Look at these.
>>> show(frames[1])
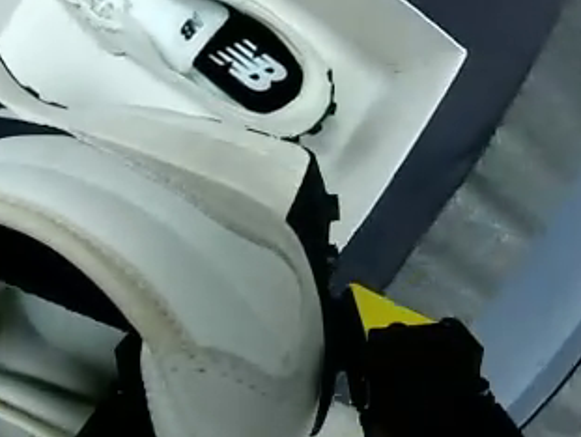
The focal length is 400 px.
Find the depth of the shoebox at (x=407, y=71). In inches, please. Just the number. 11.3
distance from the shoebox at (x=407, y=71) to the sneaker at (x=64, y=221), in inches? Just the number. 11.2
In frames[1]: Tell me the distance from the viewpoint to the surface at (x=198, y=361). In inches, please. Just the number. 2.8
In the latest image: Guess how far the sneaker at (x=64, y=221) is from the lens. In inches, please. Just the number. 2.7
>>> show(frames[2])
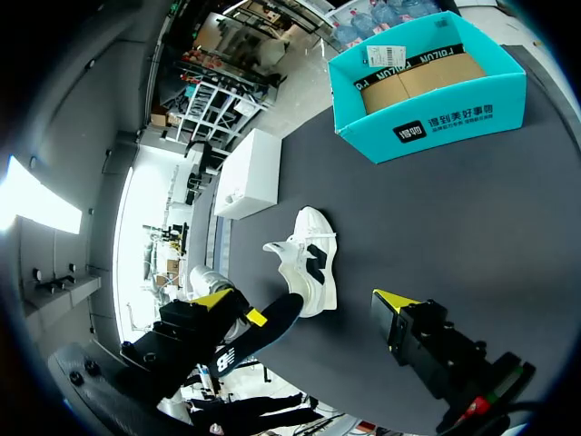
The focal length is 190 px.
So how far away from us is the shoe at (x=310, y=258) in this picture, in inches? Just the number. 17.5
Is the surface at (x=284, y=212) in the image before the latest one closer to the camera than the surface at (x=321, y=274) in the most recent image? Yes
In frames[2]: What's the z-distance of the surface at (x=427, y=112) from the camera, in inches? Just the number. 8.9
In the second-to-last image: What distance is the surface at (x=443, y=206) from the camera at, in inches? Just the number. 14.3
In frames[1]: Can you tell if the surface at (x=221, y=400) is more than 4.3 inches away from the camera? No
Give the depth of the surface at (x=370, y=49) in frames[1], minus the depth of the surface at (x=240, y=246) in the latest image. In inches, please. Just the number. -24.7
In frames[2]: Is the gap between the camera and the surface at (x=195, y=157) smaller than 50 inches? No
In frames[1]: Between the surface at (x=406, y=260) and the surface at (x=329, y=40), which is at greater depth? surface at (x=406, y=260)
